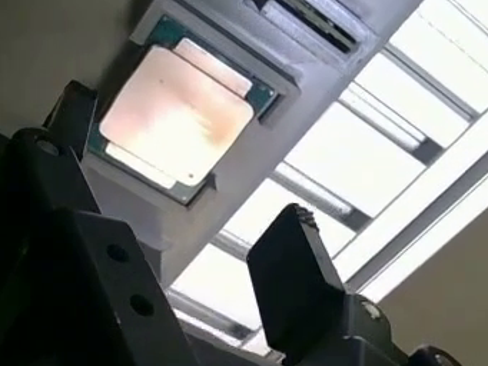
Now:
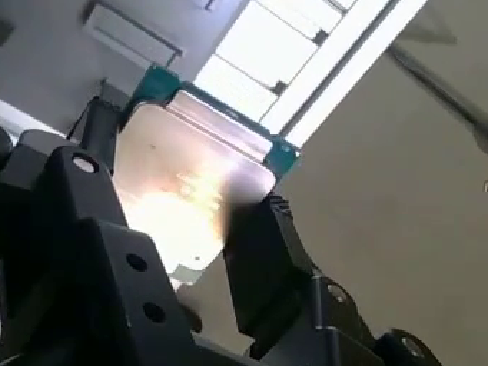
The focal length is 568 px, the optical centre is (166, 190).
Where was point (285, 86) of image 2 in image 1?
[369, 218]
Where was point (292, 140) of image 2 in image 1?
[374, 291]
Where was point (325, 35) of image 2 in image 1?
[439, 149]
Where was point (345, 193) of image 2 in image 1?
hidden
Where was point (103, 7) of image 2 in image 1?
hidden
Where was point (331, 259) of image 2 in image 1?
hidden
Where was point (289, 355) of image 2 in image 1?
on the gripper
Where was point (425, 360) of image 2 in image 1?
on the gripper
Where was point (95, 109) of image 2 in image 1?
on the gripper
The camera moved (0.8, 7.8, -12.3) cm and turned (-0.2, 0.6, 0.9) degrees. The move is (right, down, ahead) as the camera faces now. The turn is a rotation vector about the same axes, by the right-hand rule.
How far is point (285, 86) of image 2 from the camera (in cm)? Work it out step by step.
In image 1: (369, 218)
Lens distortion: small
Without the rotation = (369, 218) rotated by (0.2, -0.6, -0.9) degrees = (363, 213)
Shift in y = 213 - 86 = 127 px
Pixels from centre = 213 - 190 = 23 px
Depth = (focal length * move down - pixels from centre * move ahead) / shift = (568 * 7.8 - 23 * (-12.3)) / 127 = (4430.4 - (-282.9)) / 127 = 4713.3 / 127 = 37.1 cm
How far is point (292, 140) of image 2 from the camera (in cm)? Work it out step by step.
In image 1: (374, 291)
Lens distortion: small
Without the rotation = (374, 291) rotated by (0.2, -0.6, -0.9) degrees = (369, 285)
Shift in y = 285 - 140 = 145 px
Pixels from centre = 285 - 190 = 95 px
Depth = (focal length * move down - pixels from centre * move ahead) / shift = (568 * 7.8 - 95 * (-12.3)) / 145 = (4430.4 - (-1168.5)) / 145 = 5598.9 / 145 = 38.6 cm
